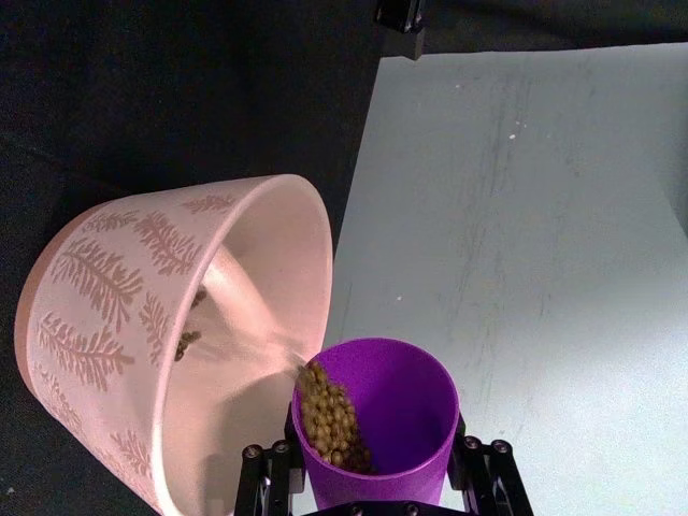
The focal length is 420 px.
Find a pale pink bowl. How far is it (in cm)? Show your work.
Position in the image: (111, 287)
Edges: (106, 465), (232, 181)
Size in pixels = √((232 - 106)² + (465 - 181)²) = 311 px
Real size ≈ 10.2 cm
Depth = focal length × real size / size in pixels = 420 × 10.2 / 311 = 13.8 cm
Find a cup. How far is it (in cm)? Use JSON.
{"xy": [402, 392], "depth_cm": 16.7}
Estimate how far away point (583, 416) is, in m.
0.65
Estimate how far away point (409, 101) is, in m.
0.80
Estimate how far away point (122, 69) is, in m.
0.17
